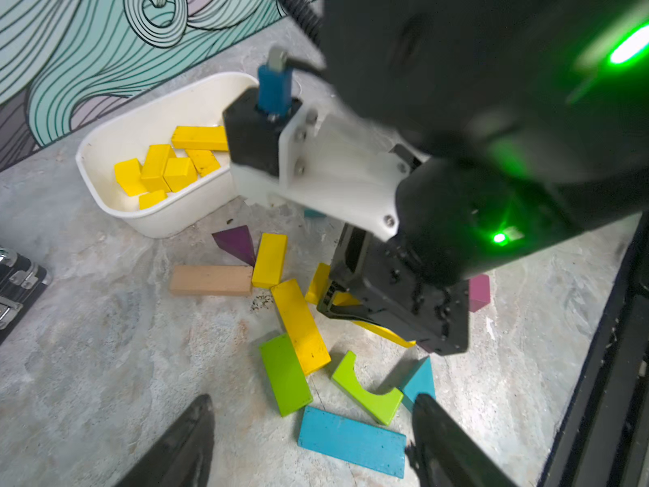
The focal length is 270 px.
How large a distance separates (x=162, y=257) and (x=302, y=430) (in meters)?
0.240

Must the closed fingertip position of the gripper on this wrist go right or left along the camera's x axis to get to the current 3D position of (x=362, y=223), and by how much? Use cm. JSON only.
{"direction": "right", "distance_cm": 2.1}

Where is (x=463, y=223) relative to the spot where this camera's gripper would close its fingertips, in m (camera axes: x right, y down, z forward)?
(0.057, -0.059, 0.013)

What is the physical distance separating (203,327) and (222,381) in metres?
0.056

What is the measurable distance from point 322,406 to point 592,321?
0.301 m

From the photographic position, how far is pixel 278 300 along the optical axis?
287 mm

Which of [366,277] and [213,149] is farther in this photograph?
[213,149]

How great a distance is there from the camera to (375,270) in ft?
0.390

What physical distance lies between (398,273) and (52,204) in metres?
0.468

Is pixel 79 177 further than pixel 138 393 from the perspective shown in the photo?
Yes

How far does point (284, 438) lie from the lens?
24.2 centimetres

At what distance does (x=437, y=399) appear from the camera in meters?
0.262

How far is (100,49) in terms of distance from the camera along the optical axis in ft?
1.423

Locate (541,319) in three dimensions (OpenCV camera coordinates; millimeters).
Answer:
(233, 77, 304)

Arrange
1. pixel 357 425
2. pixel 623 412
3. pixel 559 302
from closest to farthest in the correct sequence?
pixel 357 425 < pixel 623 412 < pixel 559 302

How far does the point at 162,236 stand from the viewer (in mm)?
323

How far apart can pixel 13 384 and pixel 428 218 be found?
1.312 feet

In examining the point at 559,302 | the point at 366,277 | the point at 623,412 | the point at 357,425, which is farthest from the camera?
the point at 559,302

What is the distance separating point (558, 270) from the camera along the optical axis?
0.334 meters

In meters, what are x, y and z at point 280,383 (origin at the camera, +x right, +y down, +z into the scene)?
(-0.039, 0.115, 0.237)

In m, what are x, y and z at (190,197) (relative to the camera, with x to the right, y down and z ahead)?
(-0.150, -0.048, 0.298)

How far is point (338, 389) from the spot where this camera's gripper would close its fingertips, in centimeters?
18.6

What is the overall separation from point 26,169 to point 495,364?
25.73 inches

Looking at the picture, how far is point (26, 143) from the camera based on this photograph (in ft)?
1.366

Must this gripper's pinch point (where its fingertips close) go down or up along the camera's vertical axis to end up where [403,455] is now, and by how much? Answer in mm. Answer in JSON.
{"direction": "down", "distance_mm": 113}

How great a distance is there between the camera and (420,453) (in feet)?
0.290

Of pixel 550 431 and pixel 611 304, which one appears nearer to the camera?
pixel 550 431
